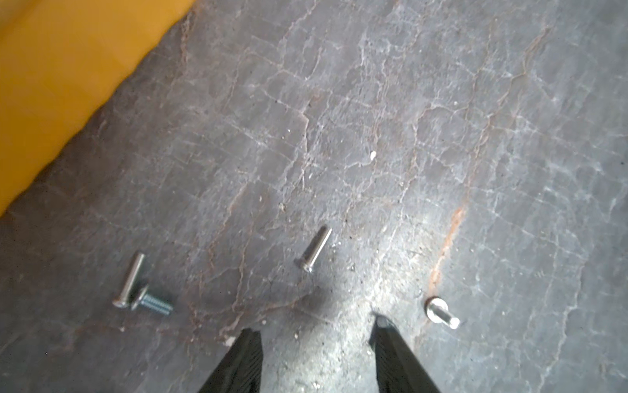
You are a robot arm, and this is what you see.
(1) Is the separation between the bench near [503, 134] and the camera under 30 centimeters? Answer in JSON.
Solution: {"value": true}
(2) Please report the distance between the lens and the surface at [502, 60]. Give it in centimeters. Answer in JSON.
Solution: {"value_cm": 14}
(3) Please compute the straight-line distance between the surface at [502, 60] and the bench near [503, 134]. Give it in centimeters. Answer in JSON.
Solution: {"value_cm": 4}
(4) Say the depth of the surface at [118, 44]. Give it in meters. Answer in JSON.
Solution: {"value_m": 0.10}
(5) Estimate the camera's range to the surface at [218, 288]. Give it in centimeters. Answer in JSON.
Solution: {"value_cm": 12}
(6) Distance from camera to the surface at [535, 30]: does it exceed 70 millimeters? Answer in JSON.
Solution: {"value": true}
